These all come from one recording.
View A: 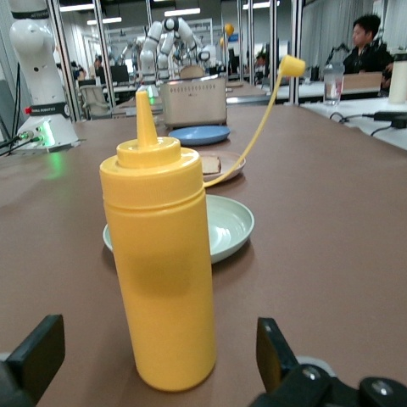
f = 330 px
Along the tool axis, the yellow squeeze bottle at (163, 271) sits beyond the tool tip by 3.1 cm.
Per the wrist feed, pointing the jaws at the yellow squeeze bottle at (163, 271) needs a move up.
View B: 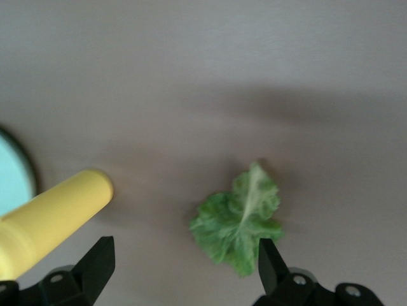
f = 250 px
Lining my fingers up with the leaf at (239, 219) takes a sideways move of 5.6 cm to the right.
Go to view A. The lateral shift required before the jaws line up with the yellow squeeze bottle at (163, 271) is 0.2 cm to the left.
